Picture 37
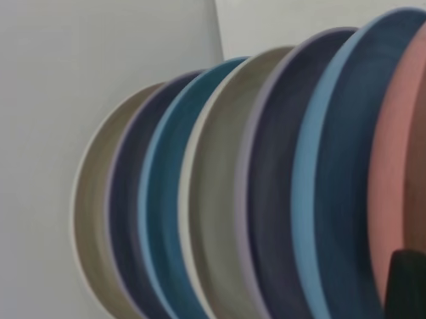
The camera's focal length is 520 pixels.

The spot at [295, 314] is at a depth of 239 millimeters.
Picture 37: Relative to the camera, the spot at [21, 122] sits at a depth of 358 millimeters.
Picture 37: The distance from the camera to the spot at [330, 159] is 209 millimeters.
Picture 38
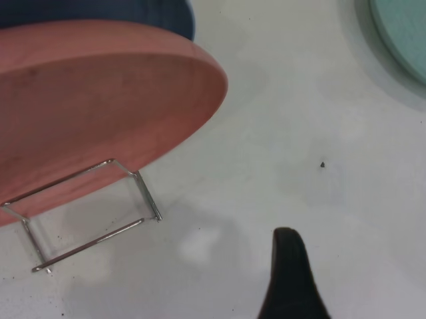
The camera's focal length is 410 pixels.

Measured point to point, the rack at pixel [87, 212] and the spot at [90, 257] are 32 millimeters apart.
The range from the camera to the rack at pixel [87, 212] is 308 millimeters.
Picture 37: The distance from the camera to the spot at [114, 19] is 413 millimeters.
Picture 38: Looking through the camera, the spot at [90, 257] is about 303 millimeters away.
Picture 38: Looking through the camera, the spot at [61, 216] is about 304 millimeters away.
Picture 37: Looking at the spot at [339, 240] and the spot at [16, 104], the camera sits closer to the spot at [339, 240].
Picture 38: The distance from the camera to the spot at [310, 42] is 371 millimeters.
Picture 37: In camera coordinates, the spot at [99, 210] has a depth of 344 millimeters.
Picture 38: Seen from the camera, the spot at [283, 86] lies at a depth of 358 millimeters.
